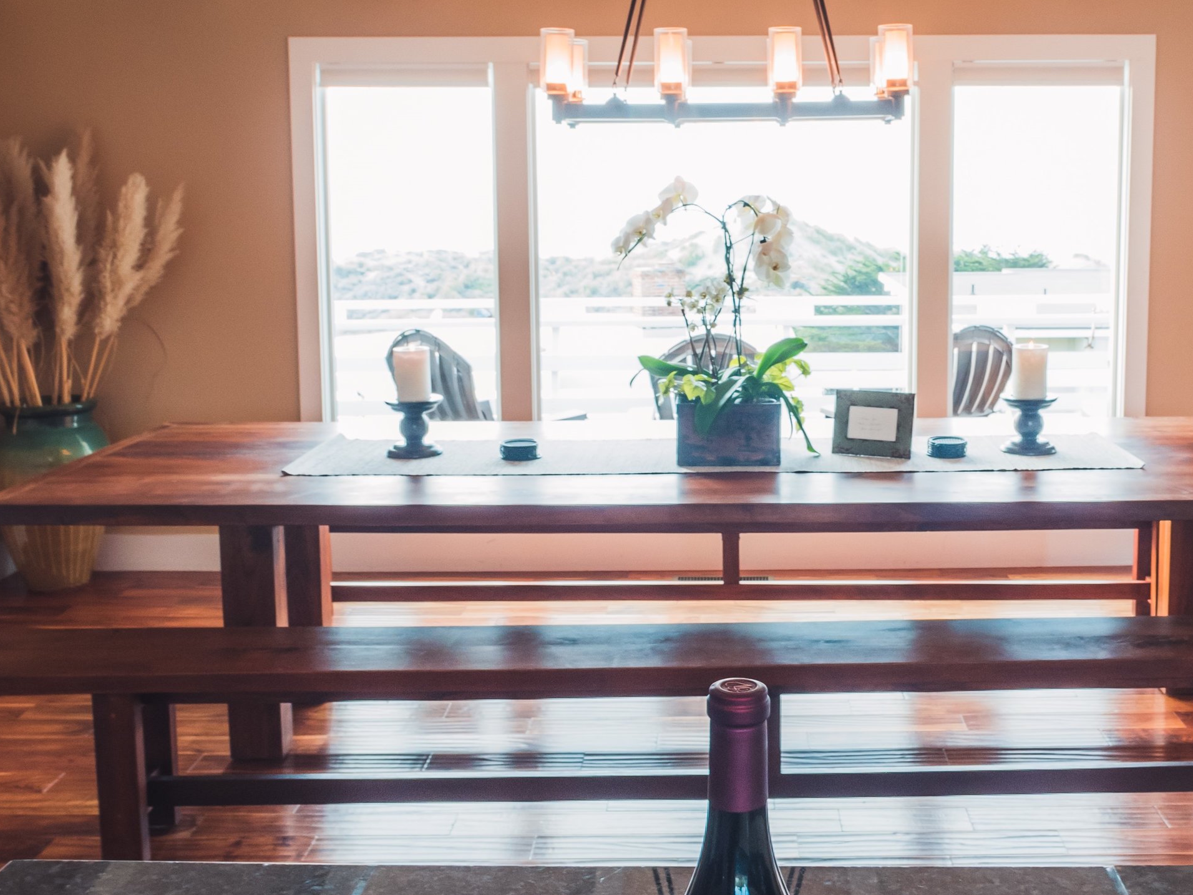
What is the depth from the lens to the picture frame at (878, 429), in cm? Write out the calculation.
Opposite edges: (833, 425), (913, 425)
Real size across the view ≈ 19.8 cm
Size in pixels = 913 − 833 = 80 px
Focal length ≈ 1320 px
Depth = focal length × real size / size in pixels = 1320 × 19.8 / 80 = 326.7 cm
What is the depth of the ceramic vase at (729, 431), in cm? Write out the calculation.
Opposite edges: (676, 432), (780, 432)
Real size across the view ≈ 24.8 cm
Size in pixels = 780 − 676 = 104 px
Depth = focal length × real size / size in pixels = 1320 × 24.8 / 104 = 314.8 cm
